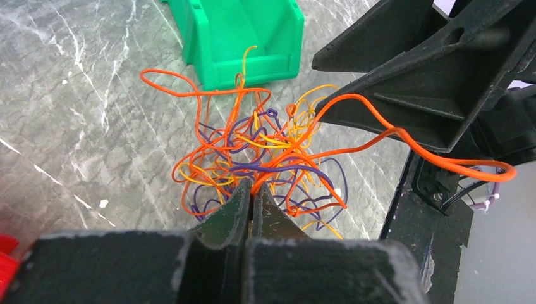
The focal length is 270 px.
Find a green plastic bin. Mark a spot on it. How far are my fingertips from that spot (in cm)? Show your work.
Where the fingertips would meet: pixel (256, 185), depth ≈ 14.9 cm
Green plastic bin: pixel (224, 25), depth ≈ 35.0 cm
Ahead = object depth − fingertip depth = 35.0 − 14.9 = 20.1 cm
Right of the fingertips ≈ -5.0 cm
Down from the fingertips ≈ -18.2 cm
Total distance = √(ahead² + right² + down²) = √(20.1² + (-5.0)² + (-18.2)²) = 27.6 cm
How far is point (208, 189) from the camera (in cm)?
26.8
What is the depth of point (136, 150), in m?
0.255
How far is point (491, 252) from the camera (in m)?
0.391
